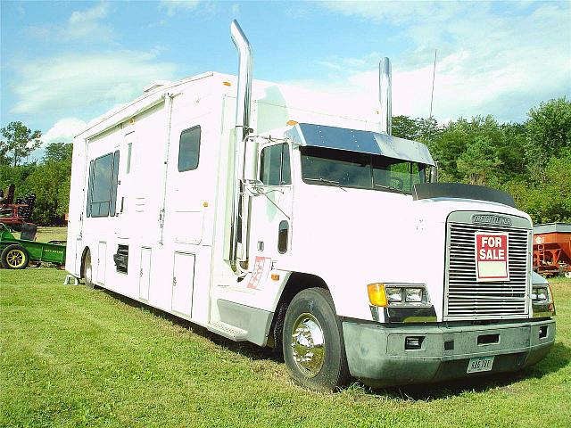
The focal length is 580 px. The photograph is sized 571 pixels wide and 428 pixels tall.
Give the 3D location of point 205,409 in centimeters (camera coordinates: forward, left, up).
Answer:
(489, 68, -166)

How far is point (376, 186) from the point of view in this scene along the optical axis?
6426 mm

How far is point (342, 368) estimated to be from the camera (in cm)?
519

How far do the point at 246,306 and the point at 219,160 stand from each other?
6.20 ft

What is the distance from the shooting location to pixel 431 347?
489 centimetres

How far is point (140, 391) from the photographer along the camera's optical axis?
5.31 m

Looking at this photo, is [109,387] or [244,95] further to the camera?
[244,95]

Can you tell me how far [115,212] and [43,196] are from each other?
5593cm

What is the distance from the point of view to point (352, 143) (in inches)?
252

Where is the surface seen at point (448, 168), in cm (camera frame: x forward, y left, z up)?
(4947, -1394, 393)

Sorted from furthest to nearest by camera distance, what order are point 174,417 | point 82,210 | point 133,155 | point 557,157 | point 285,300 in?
point 557,157
point 82,210
point 133,155
point 285,300
point 174,417

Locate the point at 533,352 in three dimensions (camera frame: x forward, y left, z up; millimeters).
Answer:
(5652, -2431, -1357)

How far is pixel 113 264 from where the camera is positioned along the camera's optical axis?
35.0ft

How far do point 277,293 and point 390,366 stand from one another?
5.31 feet

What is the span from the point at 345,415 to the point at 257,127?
12.4 feet

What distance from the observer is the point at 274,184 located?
641cm

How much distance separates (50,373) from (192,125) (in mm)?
3666

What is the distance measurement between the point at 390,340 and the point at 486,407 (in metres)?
1.15

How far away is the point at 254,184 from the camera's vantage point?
20.8 ft

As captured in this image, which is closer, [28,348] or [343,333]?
[343,333]

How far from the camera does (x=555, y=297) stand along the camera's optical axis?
44.8 ft

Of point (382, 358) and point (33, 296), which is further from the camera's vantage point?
point (33, 296)

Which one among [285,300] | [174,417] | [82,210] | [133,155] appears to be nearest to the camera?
[174,417]
